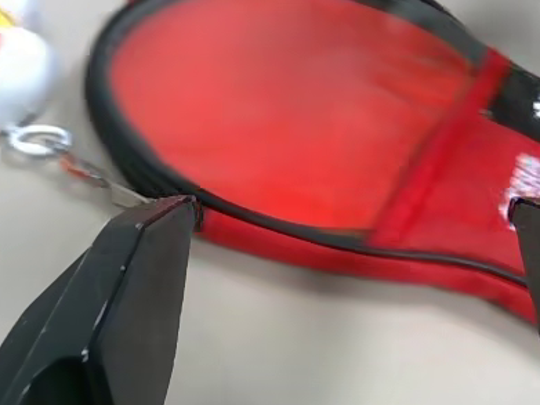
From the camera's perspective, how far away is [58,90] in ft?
0.758

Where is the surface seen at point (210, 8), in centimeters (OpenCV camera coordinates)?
(-2.8, -9.1, 25.5)

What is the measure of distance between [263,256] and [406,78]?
11.3cm

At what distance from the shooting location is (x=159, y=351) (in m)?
0.081

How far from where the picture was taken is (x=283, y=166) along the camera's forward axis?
202 mm

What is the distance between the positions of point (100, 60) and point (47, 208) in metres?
0.067

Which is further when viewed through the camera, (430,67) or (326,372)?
(430,67)

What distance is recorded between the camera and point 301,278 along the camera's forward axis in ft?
0.617

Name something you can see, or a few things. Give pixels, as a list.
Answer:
- metal ring (39, 143)

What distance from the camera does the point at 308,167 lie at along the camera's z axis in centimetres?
20.3

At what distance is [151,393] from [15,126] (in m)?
0.171

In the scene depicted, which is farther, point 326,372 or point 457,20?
point 457,20

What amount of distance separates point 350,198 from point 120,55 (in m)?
0.113

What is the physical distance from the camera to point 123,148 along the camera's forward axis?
198 mm

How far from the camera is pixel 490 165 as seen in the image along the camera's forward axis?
20.0 cm

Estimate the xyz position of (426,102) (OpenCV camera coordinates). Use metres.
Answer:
(0.068, -0.043, 0.233)

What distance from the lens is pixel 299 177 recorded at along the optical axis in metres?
0.199
